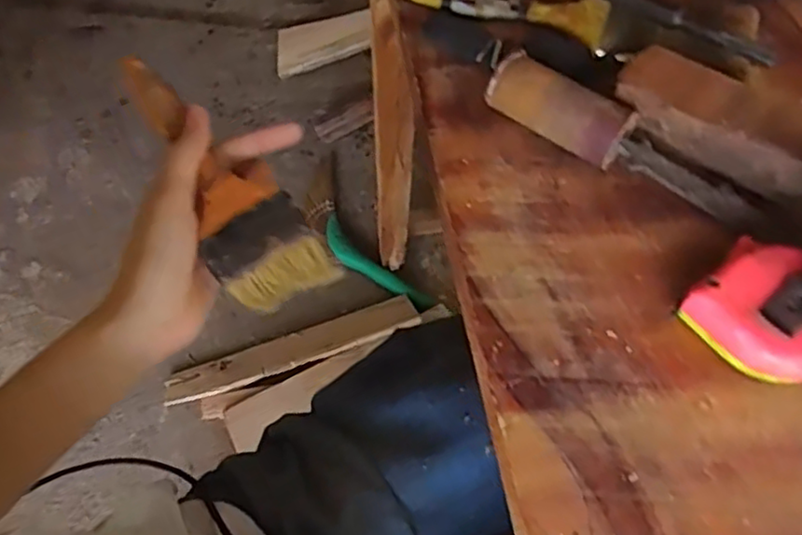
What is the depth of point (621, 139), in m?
0.357
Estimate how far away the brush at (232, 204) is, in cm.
36.9
